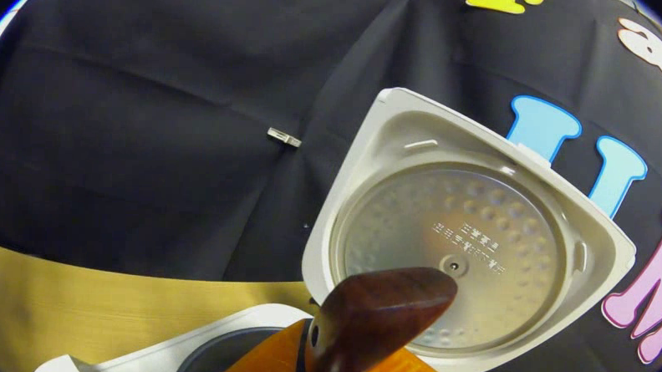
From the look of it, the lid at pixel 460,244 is 172 mm from the camera.
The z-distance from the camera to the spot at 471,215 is 166 mm.
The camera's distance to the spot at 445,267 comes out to 177 mm.
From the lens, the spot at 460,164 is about 161 mm away.
